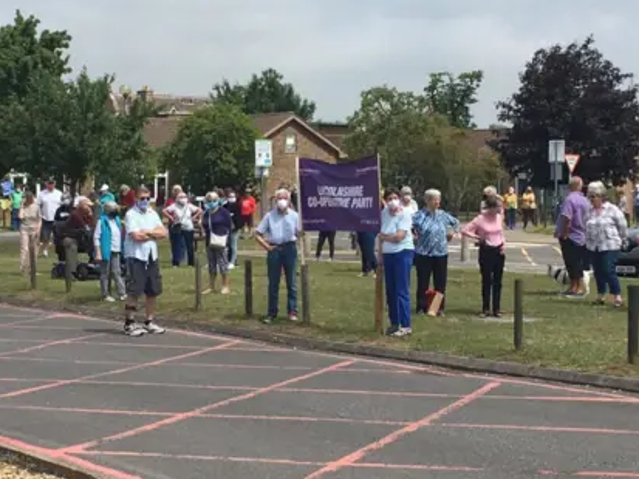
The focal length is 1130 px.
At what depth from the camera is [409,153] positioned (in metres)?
55.5

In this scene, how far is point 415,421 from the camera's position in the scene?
9061 mm

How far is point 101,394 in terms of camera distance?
10280 mm

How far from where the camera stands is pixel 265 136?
6325cm

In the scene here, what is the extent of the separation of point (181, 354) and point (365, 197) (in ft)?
10.3

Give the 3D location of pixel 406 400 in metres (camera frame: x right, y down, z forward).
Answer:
(0.77, 1.44, 10.01)

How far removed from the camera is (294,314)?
15.3 m

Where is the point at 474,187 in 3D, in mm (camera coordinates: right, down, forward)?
(7553, -2530, 54951)

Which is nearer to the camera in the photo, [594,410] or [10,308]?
[594,410]

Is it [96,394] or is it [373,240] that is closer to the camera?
[96,394]

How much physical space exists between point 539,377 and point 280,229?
488 centimetres

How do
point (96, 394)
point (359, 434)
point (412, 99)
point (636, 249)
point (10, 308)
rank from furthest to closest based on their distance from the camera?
point (412, 99)
point (636, 249)
point (10, 308)
point (96, 394)
point (359, 434)

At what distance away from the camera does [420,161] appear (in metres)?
55.0

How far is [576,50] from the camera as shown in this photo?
1834 inches

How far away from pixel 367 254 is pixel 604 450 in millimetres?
14005

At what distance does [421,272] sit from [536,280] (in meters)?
5.35

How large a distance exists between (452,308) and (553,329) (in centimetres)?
286

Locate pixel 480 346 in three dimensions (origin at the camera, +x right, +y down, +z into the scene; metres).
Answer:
(1.80, 1.20, 12.58)

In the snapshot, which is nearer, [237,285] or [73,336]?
[73,336]

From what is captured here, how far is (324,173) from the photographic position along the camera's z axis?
14.6m

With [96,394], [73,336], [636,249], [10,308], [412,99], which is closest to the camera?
[96,394]

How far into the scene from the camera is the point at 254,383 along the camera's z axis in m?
10.9

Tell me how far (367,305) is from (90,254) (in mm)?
6713
